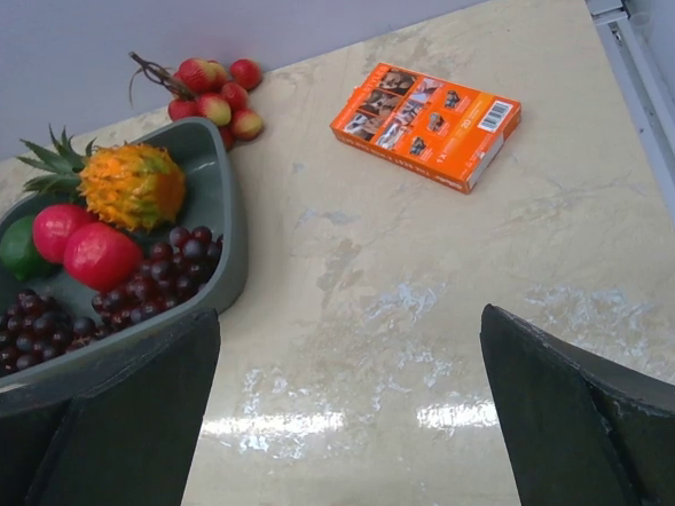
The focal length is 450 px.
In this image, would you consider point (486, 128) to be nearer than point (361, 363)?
No

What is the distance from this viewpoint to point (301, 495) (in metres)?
0.366

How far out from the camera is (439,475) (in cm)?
33.4

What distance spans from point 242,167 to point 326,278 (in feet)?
0.663

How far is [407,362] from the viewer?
38.1cm

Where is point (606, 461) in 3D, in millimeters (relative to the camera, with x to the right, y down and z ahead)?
(45, 35, 72)

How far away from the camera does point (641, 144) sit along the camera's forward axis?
0.387 m

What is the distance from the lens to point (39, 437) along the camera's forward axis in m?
0.067

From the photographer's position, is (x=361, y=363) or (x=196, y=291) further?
(x=196, y=291)

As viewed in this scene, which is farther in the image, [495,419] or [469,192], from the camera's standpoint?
[469,192]

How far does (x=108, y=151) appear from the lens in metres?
0.497

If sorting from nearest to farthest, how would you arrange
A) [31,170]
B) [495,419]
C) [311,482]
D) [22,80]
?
[495,419], [311,482], [22,80], [31,170]

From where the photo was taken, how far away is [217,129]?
509mm

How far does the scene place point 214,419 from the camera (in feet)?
1.395

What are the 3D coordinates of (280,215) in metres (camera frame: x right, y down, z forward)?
(-0.063, -0.041, 0.504)

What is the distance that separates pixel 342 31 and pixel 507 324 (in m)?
0.543

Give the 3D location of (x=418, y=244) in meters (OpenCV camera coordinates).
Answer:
(0.077, -0.008, 0.425)

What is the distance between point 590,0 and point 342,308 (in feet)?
1.432

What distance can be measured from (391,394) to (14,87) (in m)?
0.677

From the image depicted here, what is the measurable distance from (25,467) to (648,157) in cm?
46.3

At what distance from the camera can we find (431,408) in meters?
0.358

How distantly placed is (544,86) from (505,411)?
1.390 ft

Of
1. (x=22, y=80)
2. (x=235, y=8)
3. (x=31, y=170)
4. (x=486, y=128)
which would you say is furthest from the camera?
(x=31, y=170)
